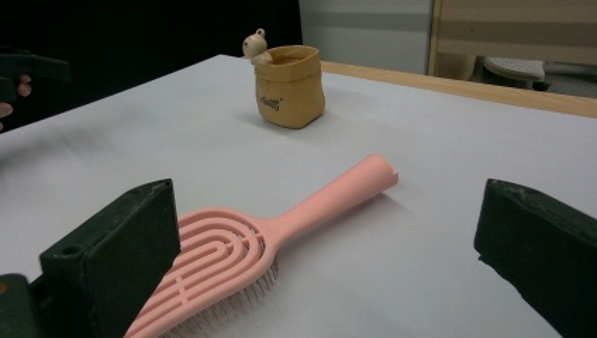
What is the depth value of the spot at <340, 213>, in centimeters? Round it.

22 centimeters.

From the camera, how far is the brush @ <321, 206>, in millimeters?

It's roughly 211 millimeters from the lens.

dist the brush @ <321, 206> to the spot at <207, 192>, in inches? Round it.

It's about 5 inches.

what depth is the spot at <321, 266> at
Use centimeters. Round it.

20 centimeters.

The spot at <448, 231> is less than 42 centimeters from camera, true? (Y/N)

Y

